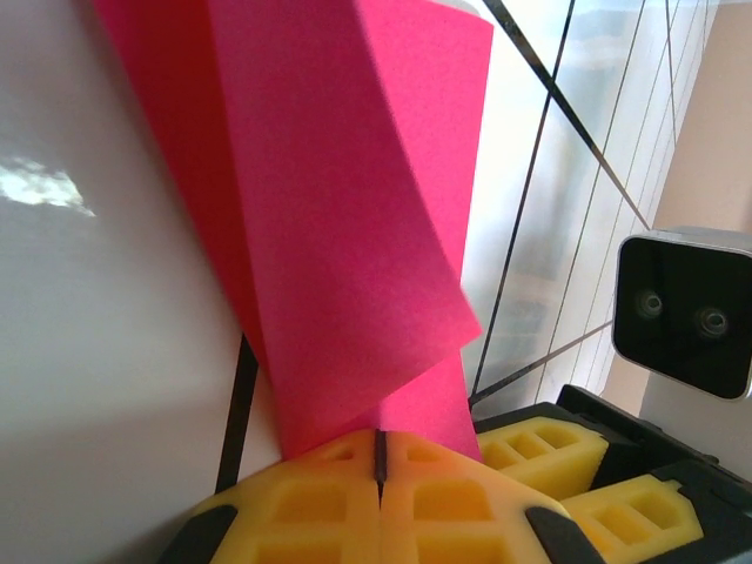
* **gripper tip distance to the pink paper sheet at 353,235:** 4.9 cm
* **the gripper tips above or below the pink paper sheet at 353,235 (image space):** below
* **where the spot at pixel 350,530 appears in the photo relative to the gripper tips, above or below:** below
